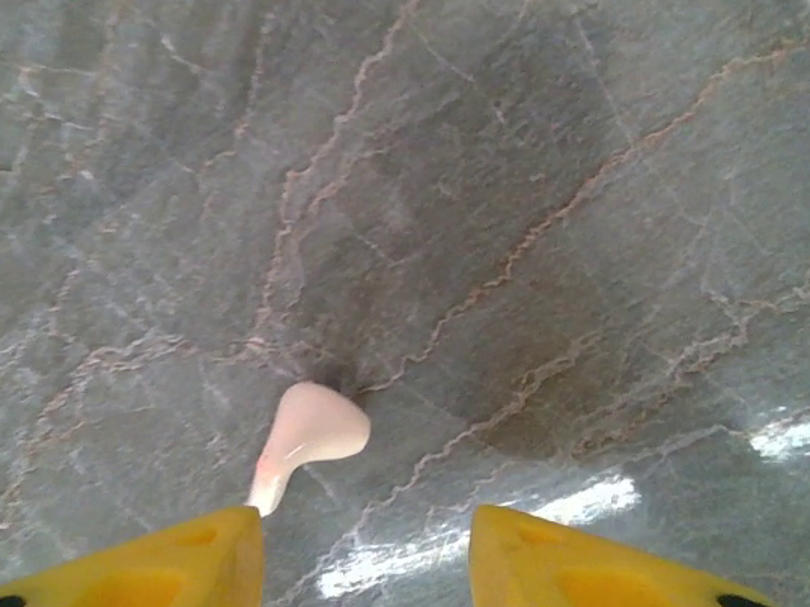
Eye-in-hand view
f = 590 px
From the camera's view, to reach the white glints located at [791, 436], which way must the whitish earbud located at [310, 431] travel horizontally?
Right
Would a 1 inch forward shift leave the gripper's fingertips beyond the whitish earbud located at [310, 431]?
Yes
